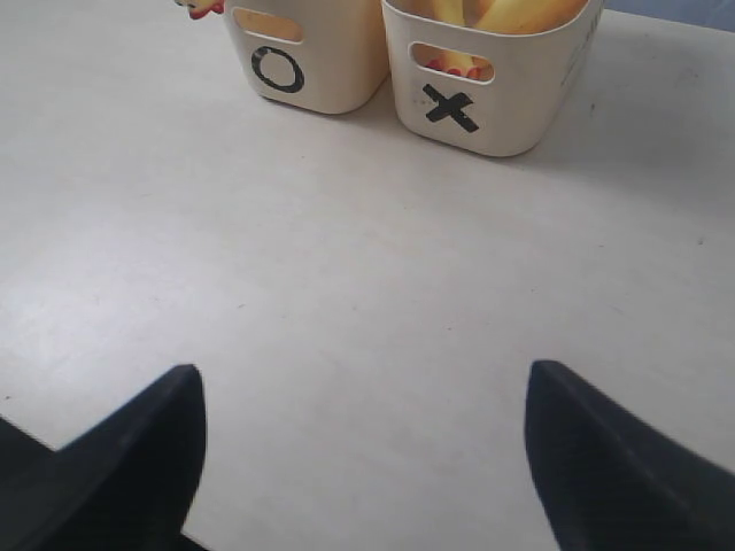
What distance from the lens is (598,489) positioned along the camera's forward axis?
0.089m

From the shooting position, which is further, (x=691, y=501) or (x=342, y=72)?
(x=342, y=72)

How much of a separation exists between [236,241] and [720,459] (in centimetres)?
41.3

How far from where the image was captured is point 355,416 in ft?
1.377

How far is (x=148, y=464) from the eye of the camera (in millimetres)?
91

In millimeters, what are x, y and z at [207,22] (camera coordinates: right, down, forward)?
(-205, -299, 740)

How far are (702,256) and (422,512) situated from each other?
0.309 m

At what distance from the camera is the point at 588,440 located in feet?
0.301

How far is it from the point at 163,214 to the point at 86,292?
10.0 centimetres

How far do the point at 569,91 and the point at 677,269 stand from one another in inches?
9.13

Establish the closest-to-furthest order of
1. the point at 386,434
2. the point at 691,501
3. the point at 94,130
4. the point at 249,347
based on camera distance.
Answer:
the point at 691,501 < the point at 386,434 < the point at 249,347 < the point at 94,130

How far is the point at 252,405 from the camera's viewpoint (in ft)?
1.416

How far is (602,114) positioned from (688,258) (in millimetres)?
183

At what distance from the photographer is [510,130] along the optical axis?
520mm

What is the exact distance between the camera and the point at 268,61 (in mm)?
579

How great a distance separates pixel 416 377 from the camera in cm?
43.3

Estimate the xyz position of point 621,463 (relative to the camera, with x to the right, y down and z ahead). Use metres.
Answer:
(0.036, 0.030, 0.081)

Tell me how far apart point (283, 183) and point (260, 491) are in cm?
28.9

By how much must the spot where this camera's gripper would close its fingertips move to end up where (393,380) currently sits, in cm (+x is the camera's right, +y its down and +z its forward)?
(2.2, 6.6, 31.3)

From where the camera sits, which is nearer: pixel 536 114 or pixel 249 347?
pixel 249 347

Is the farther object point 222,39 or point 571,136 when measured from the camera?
point 222,39

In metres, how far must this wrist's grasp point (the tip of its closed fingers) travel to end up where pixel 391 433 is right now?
0.307

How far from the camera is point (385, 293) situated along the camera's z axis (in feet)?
1.568

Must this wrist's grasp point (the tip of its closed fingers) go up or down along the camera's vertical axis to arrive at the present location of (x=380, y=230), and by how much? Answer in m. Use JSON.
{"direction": "up", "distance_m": 0.052}

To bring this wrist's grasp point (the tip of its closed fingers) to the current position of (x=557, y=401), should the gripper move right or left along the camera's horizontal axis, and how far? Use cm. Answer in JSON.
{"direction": "right", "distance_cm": 3.5}

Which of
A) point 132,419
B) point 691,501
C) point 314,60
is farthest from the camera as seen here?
point 314,60

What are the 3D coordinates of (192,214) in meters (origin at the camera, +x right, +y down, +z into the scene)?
(-0.168, -0.037, 0.549)
